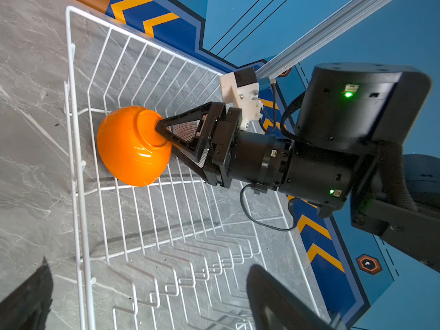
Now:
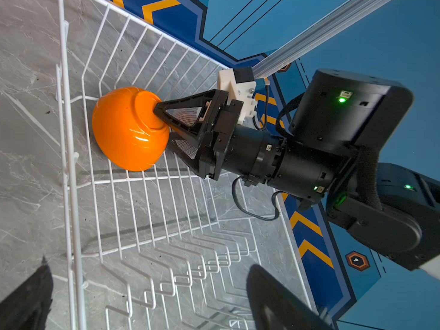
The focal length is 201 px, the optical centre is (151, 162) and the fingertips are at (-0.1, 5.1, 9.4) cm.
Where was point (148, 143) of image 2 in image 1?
[151, 159]
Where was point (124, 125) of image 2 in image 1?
[127, 143]
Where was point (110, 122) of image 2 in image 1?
[114, 139]
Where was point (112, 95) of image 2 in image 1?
[116, 114]
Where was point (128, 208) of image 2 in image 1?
[133, 213]
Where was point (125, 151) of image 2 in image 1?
[129, 167]
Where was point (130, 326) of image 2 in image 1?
[136, 327]
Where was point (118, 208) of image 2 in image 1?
[123, 214]
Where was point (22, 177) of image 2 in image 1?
[34, 185]
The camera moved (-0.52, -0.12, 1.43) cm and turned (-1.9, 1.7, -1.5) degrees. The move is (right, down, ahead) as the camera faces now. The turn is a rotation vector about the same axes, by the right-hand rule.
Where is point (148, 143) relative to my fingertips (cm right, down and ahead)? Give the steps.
Match in image 1: (151, 159)
Lens distortion: small
Corrected for the turn = (151, 159) rotated by (1.9, -1.7, 1.5) degrees = (145, 152)
Shift in y = 152 − 143 = 9 px, too small to triangulate
Depth by eye ≈ 25.5 cm
Right of the camera = (x − centre x) × depth ÷ focal length = (148 − 151) × 25.5 ÷ 201 = -0.4 cm
Down from the camera = (y − centre y) × depth ÷ focal length = (143 − 162) × 25.5 ÷ 201 = -2.4 cm
Offset = (right, down, depth) − fingertips = (-0.4, -2.4, 25.5) − (-0.1, 5.1, 9.4) = (-0.3, -7.5, 16.1) cm
Between the fingers? no
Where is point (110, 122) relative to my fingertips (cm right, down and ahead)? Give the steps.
Match in image 1: (114, 139)
Lens distortion: small
Corrected for the turn = (114, 139) rotated by (1.9, -1.7, 1.5) degrees = (108, 131)
Shift in y = 131 − 122 = 9 px, too small to triangulate
Depth by eye ≈ 24.0 cm
Right of the camera ≈ -4.9 cm
Down from the camera ≈ -4.4 cm
Offset = (right, down, depth) − fingertips = (-4.9, -4.4, 24.0) − (-0.1, 5.1, 9.4) = (-4.8, -9.5, 14.6) cm
Between the fingers? no
